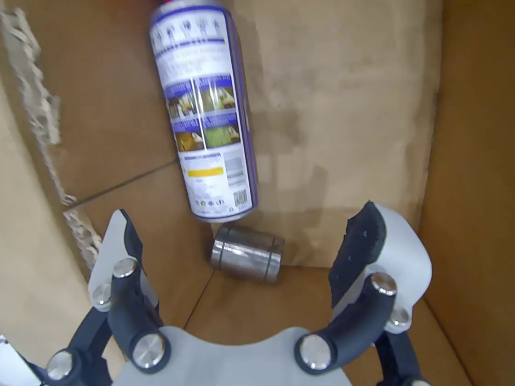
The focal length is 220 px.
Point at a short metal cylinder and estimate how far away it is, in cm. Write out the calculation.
Location: (248, 259)
Edge pixels: (213, 243), (281, 262)
Size in pixels = sqrt((281 - 213)**2 + (262 - 243)**2) = 71 px
Actual size ~ 7.0 cm
Depth = focal length * actual size / size in pixels = 220 * 7.0 / 71 = 21.7 cm
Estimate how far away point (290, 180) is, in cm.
22.3
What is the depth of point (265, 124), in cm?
20.8
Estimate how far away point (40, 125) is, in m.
0.095
